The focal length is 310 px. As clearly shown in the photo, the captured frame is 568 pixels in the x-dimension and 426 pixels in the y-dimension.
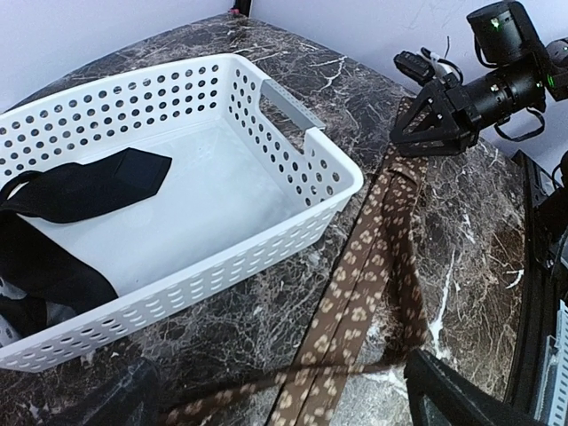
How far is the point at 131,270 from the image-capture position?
0.220 m

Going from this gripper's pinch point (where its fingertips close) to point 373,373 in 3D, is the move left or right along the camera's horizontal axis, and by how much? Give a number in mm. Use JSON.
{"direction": "right", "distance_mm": 74}

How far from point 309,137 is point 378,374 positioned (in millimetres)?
195

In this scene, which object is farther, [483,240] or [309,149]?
[483,240]

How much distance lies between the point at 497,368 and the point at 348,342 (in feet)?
0.567

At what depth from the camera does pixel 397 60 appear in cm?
33.0

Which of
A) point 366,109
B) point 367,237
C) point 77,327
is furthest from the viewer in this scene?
point 366,109

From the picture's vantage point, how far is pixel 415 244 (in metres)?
0.291

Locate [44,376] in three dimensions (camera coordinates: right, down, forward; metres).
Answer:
(-0.172, 0.121, 0.158)

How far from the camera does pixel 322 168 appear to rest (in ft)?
0.760

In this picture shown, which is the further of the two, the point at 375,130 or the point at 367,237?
the point at 375,130

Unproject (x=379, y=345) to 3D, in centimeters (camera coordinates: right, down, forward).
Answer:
(8.4, 10.7, 22.4)

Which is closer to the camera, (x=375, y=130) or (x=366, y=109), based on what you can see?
(x=375, y=130)

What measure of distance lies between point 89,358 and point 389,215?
300 mm

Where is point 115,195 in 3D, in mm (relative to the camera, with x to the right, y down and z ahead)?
(-148, -17, 253)

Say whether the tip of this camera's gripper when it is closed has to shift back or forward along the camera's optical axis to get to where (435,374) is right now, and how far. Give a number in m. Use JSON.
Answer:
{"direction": "back", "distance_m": 0.020}

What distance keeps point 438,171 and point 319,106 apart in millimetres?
188

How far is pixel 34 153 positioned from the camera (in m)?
0.227

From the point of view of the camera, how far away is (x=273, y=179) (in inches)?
11.73

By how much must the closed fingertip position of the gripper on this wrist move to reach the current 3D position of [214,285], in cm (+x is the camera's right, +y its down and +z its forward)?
(-4.5, -0.6, 10.9)

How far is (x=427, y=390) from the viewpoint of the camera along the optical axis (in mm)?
75

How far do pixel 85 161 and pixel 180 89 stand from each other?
0.124 metres

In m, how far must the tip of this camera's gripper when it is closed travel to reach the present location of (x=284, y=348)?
0.128

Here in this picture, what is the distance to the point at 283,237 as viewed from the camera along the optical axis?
7.47 inches

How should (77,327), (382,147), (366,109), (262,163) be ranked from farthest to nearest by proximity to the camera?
(366,109), (382,147), (262,163), (77,327)

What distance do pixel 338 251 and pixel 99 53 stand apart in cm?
51.2

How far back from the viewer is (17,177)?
8.62 inches
